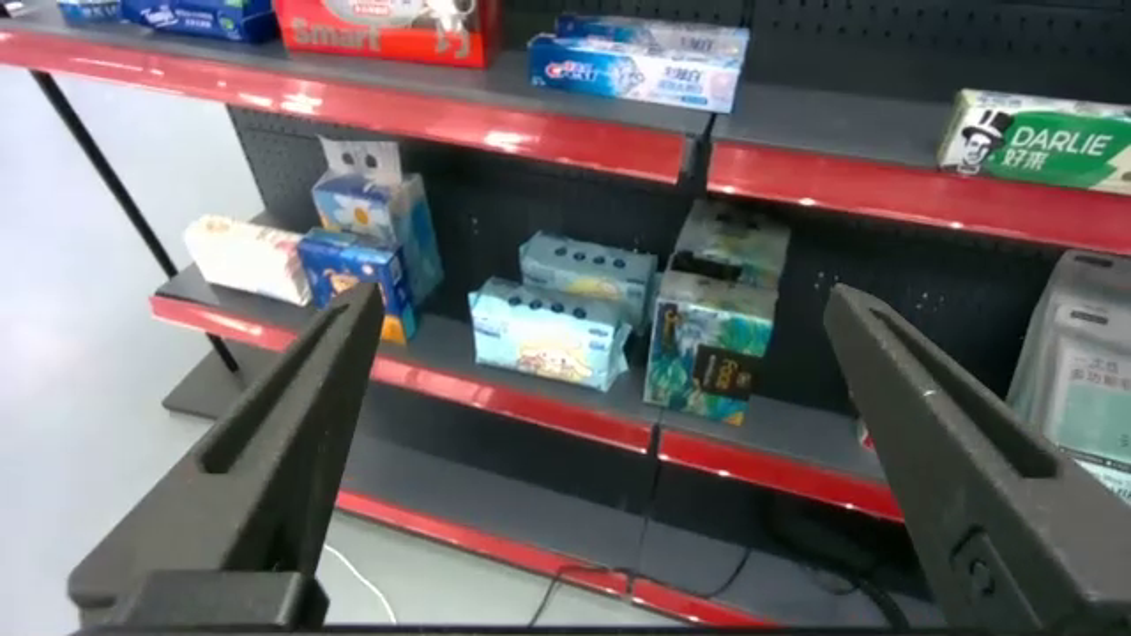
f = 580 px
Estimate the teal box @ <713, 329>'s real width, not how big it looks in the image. Approximately 13.1 centimeters.
